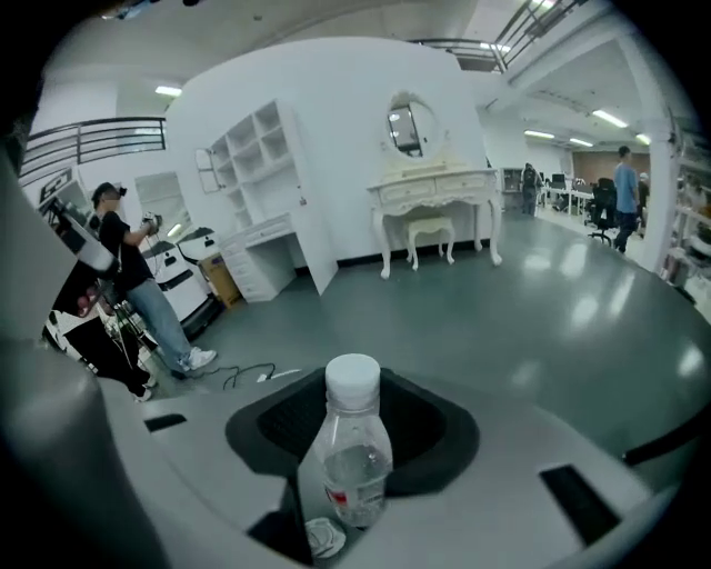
Point to the white dressing table, then give the depth in metres.
x=433, y=190, 1.01 m
